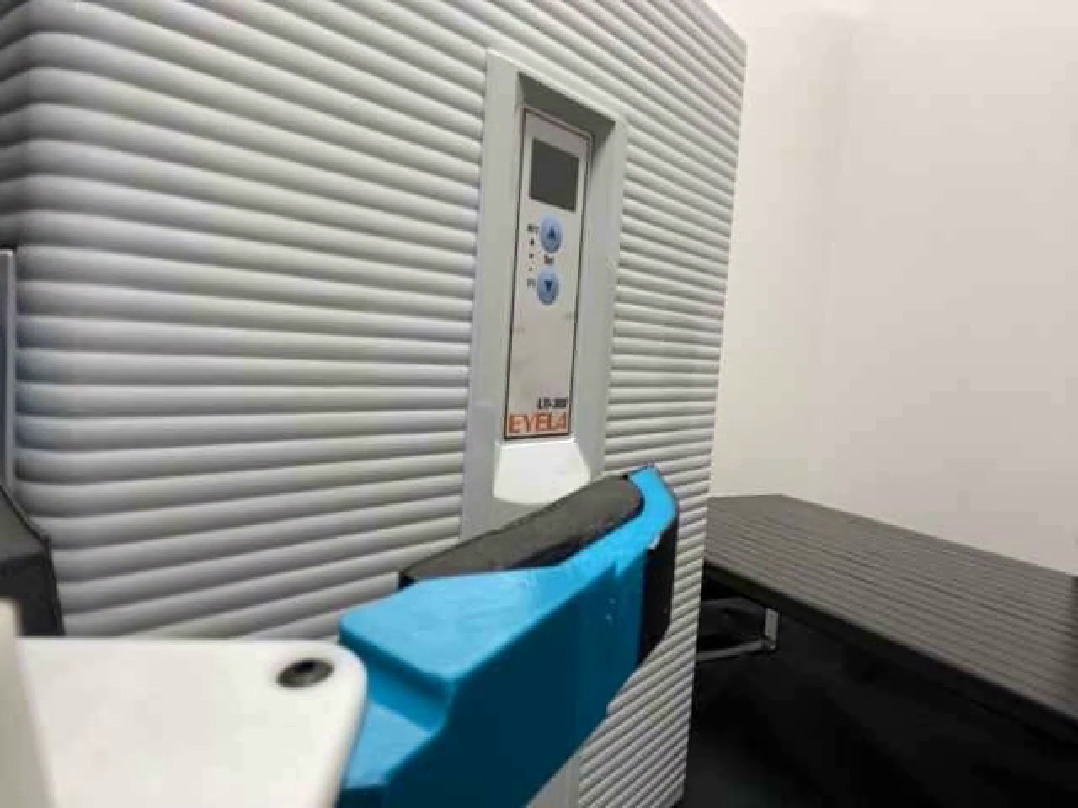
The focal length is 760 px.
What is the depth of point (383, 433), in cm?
22.7
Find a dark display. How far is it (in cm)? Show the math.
Position in the image: (556, 169)
Edge pixels: (551, 205), (556, 149)
Apparent size = sqrt((556 - 551)**2 + (205 - 149)**2) = 56 px
Real size ~ 2.0 cm
Distance from the camera = focal length * real size / apparent size = 760 * 2.0 / 56 = 27.1 cm
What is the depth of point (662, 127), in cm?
32.7
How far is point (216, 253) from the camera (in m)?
0.18
